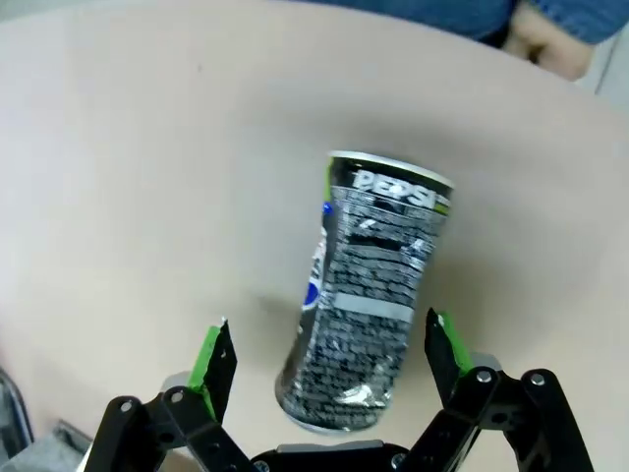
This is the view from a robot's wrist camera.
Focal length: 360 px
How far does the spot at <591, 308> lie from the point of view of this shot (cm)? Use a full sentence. The distance from the camera to the spot at <591, 308> is 14.7 centimeters.
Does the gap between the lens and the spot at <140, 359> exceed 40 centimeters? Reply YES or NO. NO
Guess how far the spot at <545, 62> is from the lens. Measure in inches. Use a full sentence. From the viewpoint of this photo, the spot at <545, 62> is 5.7 inches away.
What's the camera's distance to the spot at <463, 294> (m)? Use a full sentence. In camera coordinates, the spot at <463, 294> has a depth of 0.162 meters.
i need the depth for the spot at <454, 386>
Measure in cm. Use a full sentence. From where the picture was taken, the spot at <454, 386> is about 11.2 centimeters away.
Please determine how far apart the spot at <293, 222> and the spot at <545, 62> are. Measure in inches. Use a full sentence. Measured point to point, the spot at <293, 222> and the spot at <545, 62> are 6.3 inches apart.
